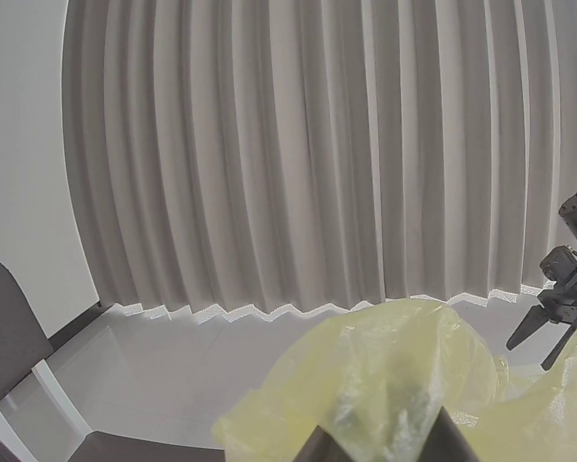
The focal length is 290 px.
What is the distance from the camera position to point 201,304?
70.07 inches

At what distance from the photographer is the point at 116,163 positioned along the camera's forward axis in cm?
164.8

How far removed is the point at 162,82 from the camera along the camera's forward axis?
57.17 inches

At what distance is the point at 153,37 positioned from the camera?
141.0 centimetres

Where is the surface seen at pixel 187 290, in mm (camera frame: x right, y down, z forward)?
(-602, 349, 1734)

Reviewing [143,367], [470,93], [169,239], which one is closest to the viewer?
[470,93]

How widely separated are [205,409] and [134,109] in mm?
1502

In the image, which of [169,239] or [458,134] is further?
[169,239]

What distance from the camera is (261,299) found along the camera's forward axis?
1.650m

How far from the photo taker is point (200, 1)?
1.294 meters

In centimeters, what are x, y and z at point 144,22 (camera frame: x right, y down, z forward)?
(-89.9, -113.4, 140.2)

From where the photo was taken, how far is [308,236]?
150.6 cm

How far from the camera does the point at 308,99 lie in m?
1.342

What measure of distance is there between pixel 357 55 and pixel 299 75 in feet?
1.006

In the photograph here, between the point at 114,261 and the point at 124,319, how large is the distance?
37.9 cm

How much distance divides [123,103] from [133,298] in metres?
1.204

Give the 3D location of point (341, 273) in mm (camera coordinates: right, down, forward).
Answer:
(268, 224, 1491)

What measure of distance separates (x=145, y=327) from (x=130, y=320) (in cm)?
18.7

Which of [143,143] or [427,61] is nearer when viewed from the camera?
[427,61]

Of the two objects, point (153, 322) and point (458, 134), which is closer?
point (458, 134)

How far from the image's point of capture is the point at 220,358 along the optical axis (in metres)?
1.372

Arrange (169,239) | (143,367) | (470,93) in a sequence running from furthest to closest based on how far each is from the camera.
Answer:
(169,239) → (143,367) → (470,93)

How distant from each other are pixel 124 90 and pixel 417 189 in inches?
67.99
